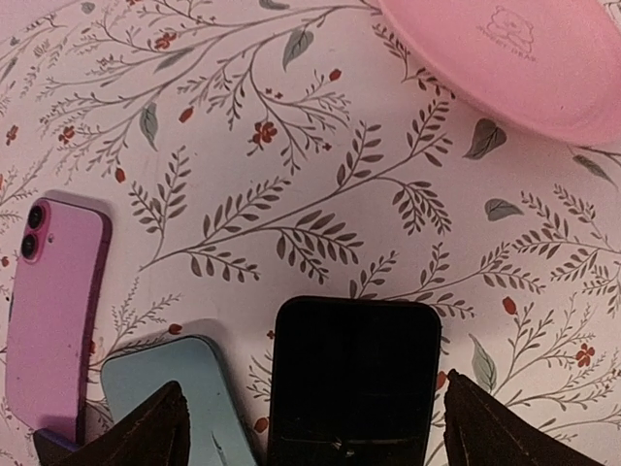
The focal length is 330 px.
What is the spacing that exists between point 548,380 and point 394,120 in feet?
0.523

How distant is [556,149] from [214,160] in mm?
192

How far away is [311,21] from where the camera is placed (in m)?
0.175

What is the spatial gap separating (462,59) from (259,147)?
0.126 m

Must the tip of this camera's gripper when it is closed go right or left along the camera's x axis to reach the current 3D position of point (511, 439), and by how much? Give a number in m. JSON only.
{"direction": "right", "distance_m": 0.044}

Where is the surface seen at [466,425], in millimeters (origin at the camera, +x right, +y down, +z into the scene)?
(45, 57, 78)

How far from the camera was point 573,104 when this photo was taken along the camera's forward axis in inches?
5.97

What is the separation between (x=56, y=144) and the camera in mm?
170

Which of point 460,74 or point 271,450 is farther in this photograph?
point 460,74

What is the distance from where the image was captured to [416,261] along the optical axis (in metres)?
0.146

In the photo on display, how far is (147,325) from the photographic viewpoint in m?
0.146

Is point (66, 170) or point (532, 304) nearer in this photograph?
point (532, 304)

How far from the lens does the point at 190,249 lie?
0.498ft

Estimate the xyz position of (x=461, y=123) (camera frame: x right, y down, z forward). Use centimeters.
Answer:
(7.9, -5.7, 15.8)

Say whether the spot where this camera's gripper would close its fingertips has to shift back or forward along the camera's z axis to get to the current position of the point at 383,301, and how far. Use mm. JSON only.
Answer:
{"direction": "forward", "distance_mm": 49}

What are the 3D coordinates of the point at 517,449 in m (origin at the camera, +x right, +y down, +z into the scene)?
(0.045, 0.048, 0.052)

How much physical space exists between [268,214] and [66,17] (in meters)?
0.276

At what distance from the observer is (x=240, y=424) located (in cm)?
12.6

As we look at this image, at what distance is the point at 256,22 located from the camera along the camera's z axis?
0.177m

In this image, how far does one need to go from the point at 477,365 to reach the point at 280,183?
0.129m

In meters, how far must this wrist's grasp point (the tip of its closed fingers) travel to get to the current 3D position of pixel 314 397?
0.040

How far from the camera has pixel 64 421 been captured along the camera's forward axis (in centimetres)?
13.0

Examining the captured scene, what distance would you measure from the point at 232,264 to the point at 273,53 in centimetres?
12.0

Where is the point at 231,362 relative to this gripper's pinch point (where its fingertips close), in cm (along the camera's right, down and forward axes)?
(-3.8, 0.8, 4.7)
